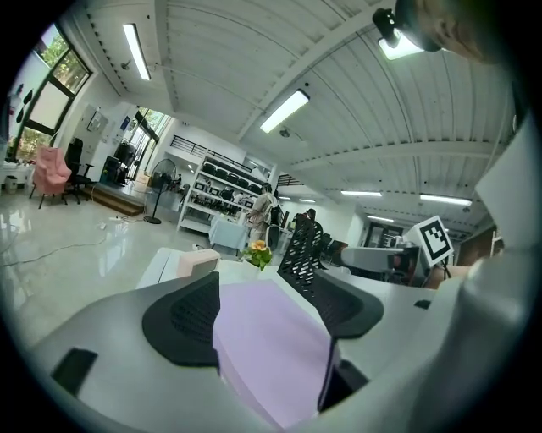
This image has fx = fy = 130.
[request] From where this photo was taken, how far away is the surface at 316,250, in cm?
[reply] 54.0
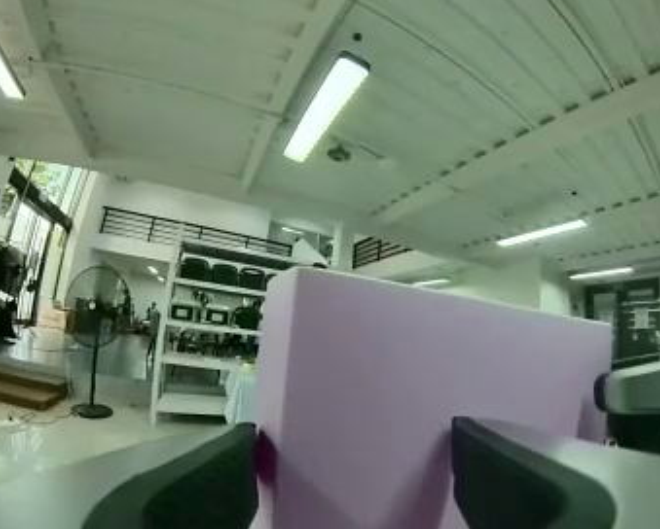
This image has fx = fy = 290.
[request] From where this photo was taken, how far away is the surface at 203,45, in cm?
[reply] 175.5
